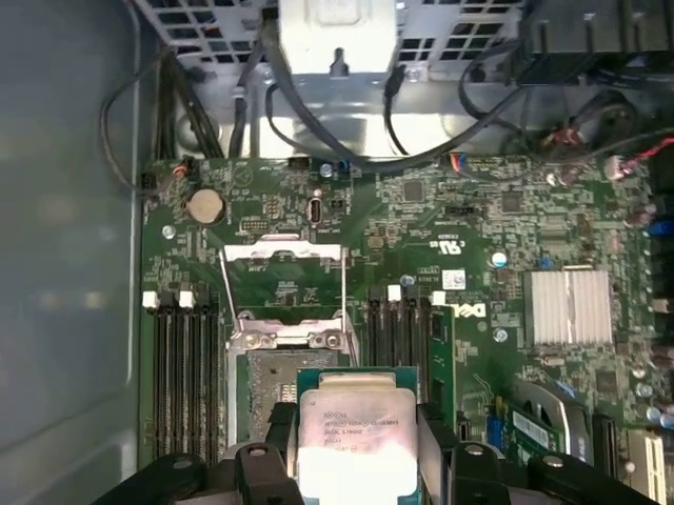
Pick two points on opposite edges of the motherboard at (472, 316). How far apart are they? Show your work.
Real size ≈ 29.3 cm
Opposite edges: (143, 302), (654, 325)
Size in the image = √((654 - 143)² + (325 - 302)²) = 512 px
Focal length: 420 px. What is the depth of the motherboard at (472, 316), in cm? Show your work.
Depth = focal length × real size / size in the image = 420 × 29.3 / 512 = 24.0 cm
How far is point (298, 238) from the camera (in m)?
0.246
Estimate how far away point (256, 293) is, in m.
0.245
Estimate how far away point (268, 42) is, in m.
0.184
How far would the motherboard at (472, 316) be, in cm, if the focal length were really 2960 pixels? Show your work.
Depth = focal length × real size / size in the image = 2960 × 29.3 / 512 = 169.4 cm
